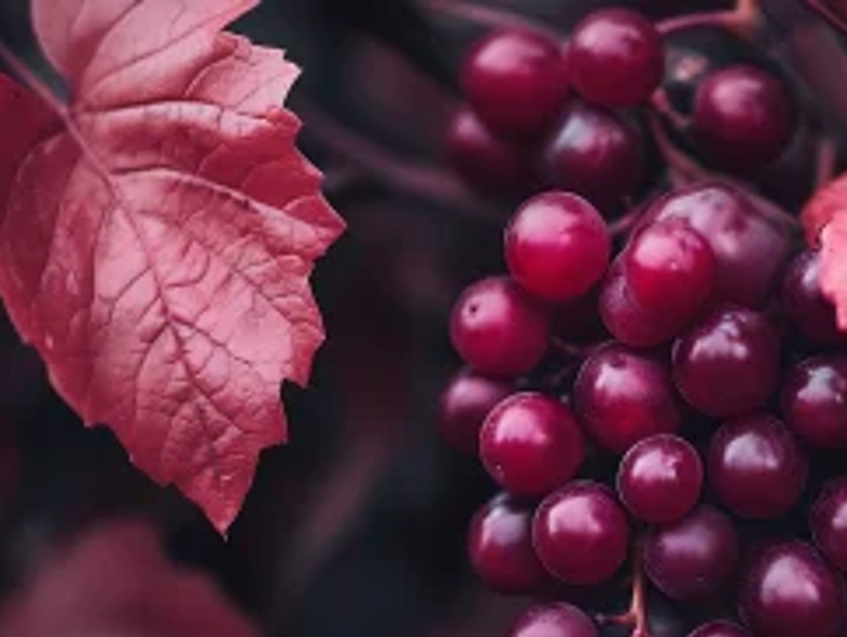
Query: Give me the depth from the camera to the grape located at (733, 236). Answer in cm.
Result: 27.7cm
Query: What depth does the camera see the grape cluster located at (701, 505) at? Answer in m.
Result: 0.278m
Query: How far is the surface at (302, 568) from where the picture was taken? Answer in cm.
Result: 40.9cm
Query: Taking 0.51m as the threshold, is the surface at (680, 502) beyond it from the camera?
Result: no
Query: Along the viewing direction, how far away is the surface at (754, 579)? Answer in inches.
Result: 10.9in
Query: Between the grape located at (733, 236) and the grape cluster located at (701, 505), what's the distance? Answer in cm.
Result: 3.7cm
